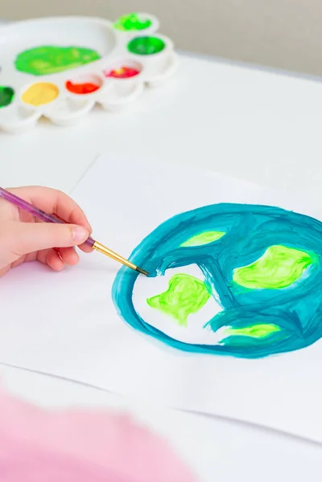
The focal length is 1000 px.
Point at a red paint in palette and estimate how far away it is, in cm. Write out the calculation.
Location: (123, 72)
Endpoints: (105, 74), (139, 71)
Size in the image = √((139 − 105)² + (74 − 71)²) = 34 px
Actual size ≈ 2.9 cm
Depth = focal length × actual size ÷ size in the image = 1000 × 2.9 ÷ 34 = 85.3 cm
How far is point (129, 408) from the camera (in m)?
0.632
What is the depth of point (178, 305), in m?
0.681
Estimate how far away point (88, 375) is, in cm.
64.6
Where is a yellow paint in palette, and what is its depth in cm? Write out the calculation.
Location: (40, 93)
Endpoints: (21, 98), (59, 89)
Size in the image = √((59 − 21)² + (98 − 89)²) = 39 px
Actual size ≈ 3.3 cm
Depth = focal length × actual size ÷ size in the image = 1000 × 3.3 ÷ 39 = 84.6 cm
